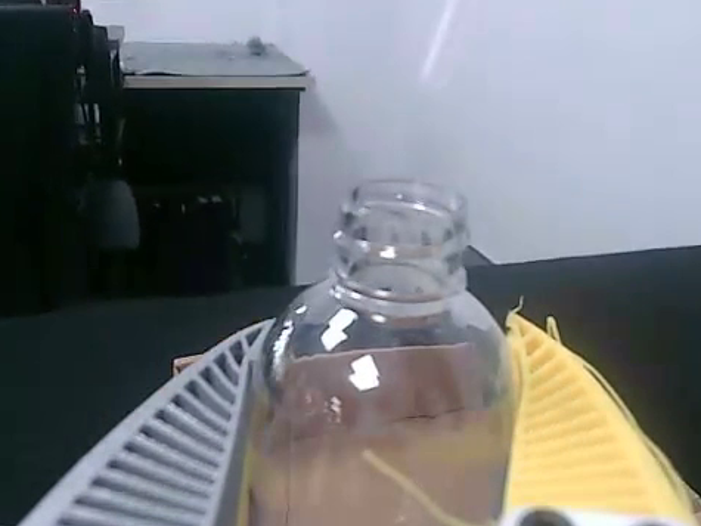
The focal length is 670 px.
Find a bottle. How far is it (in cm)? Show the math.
Position in the image: (385, 410)
Edges: (256, 375), (513, 386)
Apparent span = sqrt((513 - 256)^2 + (386 - 375)^2) = 257 px
Real span: about 4.1 cm
Distance = focal length * real span / apparent span = 670 * 4.1 / 257 = 10.7 cm
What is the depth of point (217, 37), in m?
1.972
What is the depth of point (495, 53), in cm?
139.7
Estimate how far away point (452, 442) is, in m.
0.099
